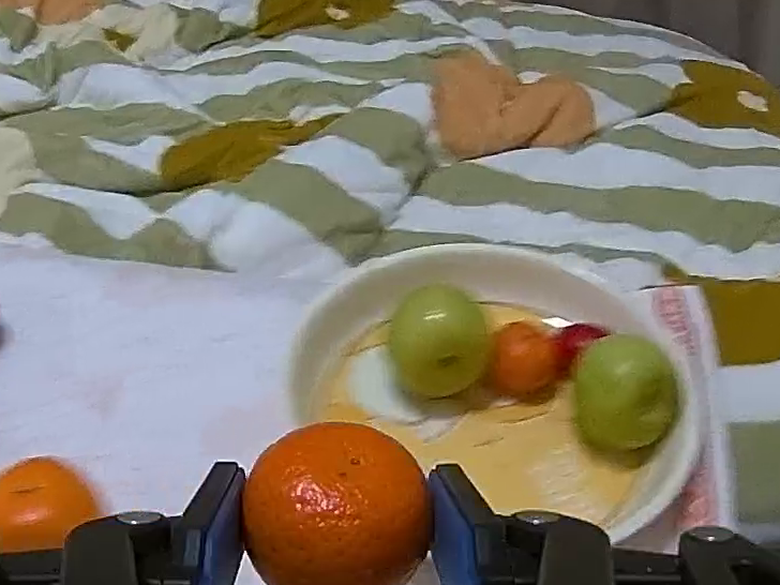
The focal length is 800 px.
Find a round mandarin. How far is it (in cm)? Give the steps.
Pixel: (338, 513)
Endpoints: (243, 517), (432, 517)
Size in pixels = 432 - 243 = 189 px
Actual size: about 3.0 cm
Distance = focal length * actual size / size in pixels = 800 * 3.0 / 189 = 12.7 cm
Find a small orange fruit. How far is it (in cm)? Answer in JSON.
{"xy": [523, 357], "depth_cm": 38.2}
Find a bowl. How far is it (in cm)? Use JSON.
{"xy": [491, 270], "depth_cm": 43.8}
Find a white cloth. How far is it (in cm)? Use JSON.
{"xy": [149, 363], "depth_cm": 42.1}
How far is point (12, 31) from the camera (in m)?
1.114
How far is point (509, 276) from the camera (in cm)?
43.7
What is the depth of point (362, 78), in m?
1.054
